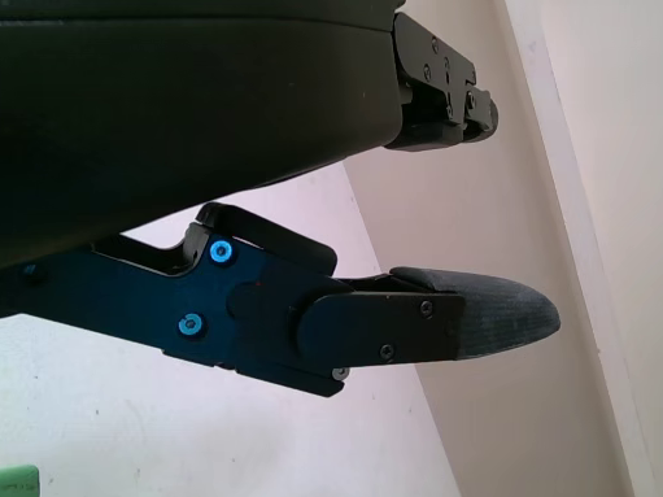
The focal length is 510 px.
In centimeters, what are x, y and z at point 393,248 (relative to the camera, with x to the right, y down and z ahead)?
(6.5, 0.0, 52.8)

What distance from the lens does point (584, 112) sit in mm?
452

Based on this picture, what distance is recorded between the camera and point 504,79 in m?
0.461

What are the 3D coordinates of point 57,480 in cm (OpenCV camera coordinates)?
(-9.7, 8.3, 18.5)

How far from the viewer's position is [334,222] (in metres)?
0.464

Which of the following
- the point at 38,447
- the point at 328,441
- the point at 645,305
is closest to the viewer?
the point at 38,447

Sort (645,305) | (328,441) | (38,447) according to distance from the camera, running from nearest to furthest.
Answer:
(38,447) < (328,441) < (645,305)

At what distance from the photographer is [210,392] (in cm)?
26.4

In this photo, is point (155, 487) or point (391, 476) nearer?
point (155, 487)

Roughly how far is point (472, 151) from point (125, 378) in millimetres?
376

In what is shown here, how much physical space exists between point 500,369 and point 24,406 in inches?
18.00

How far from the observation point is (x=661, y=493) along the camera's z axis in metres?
0.521

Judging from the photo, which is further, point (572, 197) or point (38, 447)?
point (572, 197)

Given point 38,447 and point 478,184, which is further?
point 478,184

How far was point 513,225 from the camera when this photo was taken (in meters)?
0.490

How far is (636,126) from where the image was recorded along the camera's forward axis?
444mm

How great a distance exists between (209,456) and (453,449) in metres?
0.393

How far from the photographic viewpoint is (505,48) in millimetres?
455

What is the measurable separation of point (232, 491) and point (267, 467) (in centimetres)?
3.2

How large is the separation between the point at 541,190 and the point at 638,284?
13.4 cm

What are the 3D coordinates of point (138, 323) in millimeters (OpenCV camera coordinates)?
(-29, 11, 78)

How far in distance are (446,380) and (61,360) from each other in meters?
0.428

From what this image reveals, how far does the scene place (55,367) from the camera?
19.7 cm
